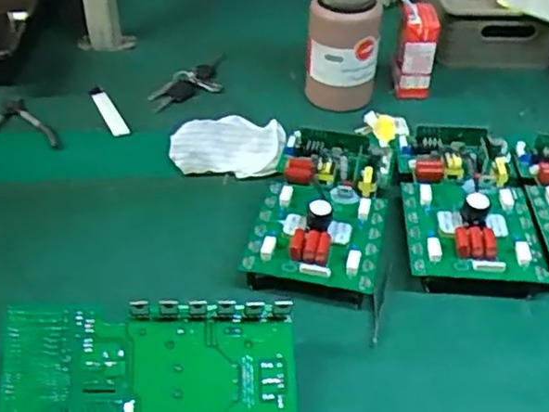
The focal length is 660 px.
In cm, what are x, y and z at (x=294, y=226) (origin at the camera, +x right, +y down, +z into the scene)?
(1.9, 2.0, 64.4)

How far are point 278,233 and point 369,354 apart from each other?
0.474ft

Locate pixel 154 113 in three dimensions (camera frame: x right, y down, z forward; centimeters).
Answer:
(-15.2, -11.7, 83.0)

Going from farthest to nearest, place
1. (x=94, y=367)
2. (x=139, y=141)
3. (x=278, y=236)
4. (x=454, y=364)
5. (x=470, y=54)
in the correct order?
(x=470, y=54)
(x=139, y=141)
(x=278, y=236)
(x=454, y=364)
(x=94, y=367)

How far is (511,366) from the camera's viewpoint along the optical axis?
563 mm

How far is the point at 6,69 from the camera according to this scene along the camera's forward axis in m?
0.826

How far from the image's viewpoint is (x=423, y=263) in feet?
2.033

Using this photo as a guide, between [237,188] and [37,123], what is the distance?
0.276 m

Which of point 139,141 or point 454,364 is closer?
point 454,364

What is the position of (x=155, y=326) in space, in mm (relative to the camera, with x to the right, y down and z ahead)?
(-96, 97, 527)

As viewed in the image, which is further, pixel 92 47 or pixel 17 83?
pixel 92 47

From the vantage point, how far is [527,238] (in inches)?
25.46

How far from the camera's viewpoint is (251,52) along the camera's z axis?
39.48 inches

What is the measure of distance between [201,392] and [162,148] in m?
0.344

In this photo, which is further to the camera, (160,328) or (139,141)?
(139,141)

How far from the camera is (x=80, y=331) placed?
51.5cm

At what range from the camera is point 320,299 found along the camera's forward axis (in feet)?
2.043

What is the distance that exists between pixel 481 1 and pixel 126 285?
2.005 ft

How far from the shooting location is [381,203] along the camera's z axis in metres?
0.685

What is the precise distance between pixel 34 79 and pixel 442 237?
1.892 ft

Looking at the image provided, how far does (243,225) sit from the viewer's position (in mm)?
656

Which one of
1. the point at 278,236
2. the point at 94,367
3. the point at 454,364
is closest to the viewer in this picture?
the point at 94,367

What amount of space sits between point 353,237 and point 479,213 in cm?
12.3
